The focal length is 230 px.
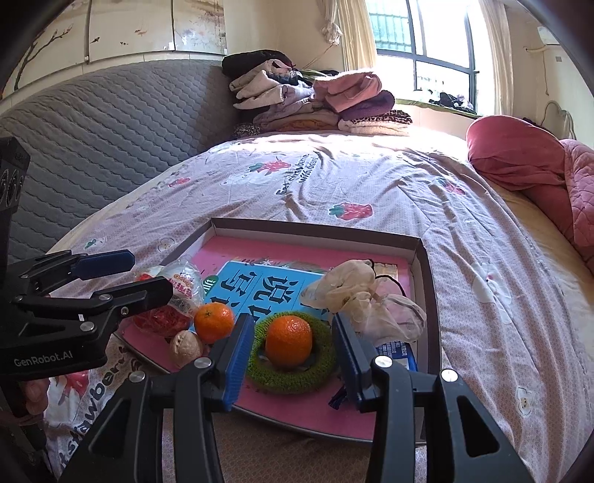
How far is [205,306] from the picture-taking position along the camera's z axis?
0.619ft

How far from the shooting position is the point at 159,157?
0.76 m

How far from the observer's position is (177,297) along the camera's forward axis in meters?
0.17

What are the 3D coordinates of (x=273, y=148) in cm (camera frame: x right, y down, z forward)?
(-7.3, -37.6, 70.2)

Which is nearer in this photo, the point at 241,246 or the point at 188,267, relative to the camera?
the point at 188,267

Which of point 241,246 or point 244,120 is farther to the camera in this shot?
point 244,120

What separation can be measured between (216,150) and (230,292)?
2.572 feet

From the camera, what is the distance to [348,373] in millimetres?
79

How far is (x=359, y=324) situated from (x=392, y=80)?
131.92 inches

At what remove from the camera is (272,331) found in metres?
0.16

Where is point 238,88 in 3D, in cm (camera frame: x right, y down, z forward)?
(-33.2, -102.2, 104.5)

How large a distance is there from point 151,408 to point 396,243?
0.907ft

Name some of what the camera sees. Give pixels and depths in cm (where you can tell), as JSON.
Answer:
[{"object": "green knitted ring", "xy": [323, 372]}, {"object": "blue packet", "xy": [394, 353]}, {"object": "crumpled cream cloth", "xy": [356, 294], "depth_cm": 14.5}, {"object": "orange", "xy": [289, 340], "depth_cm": 15.6}]

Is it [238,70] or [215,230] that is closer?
[215,230]

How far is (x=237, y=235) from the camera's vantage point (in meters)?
0.33

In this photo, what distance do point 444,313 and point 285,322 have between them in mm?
164

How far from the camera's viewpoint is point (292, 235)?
303 mm

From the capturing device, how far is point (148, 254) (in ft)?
1.02
